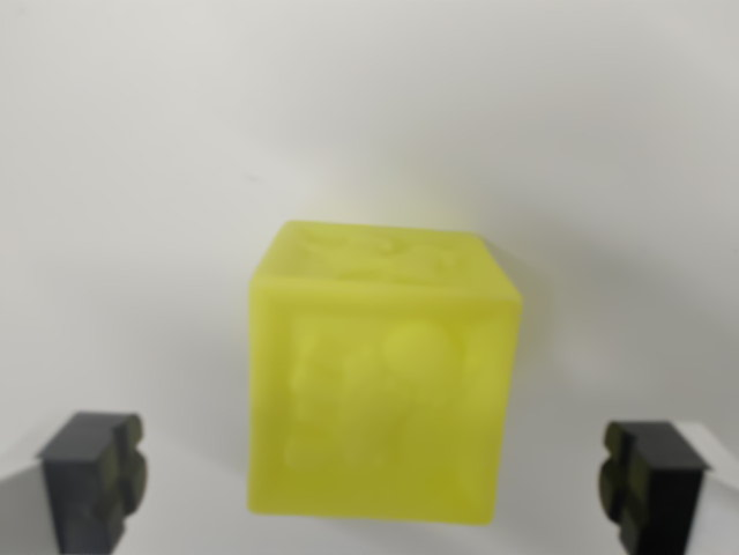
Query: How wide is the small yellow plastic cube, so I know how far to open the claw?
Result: 53 mm
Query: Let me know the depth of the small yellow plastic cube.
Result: 119 mm
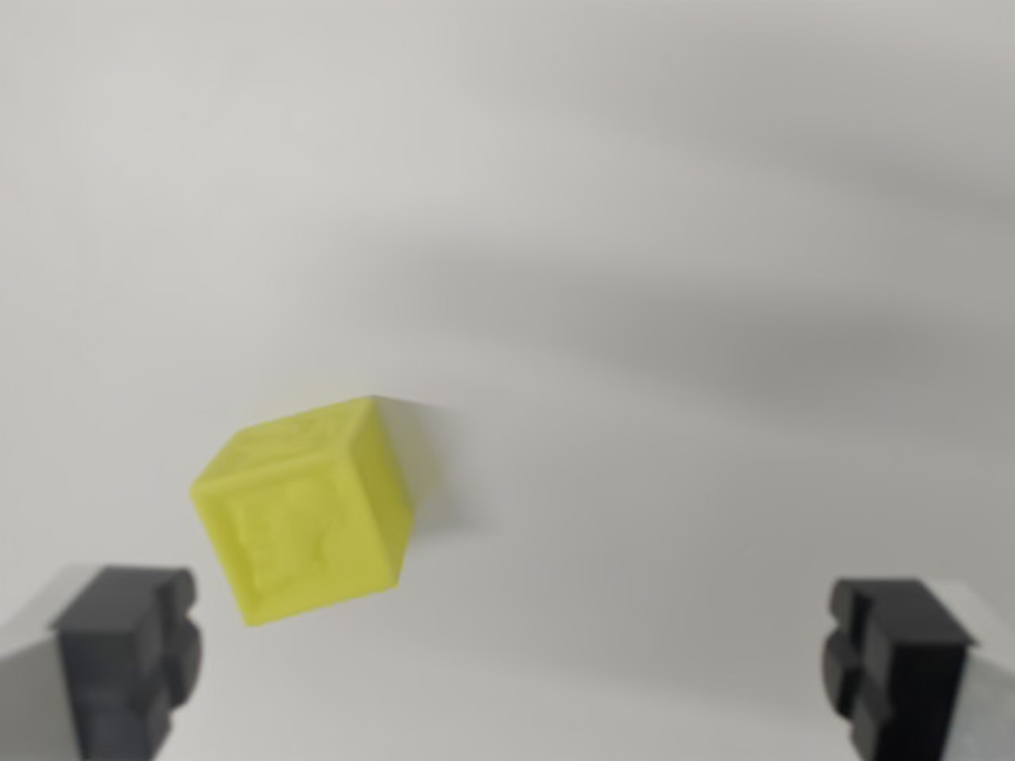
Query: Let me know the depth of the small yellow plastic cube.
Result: 265 mm
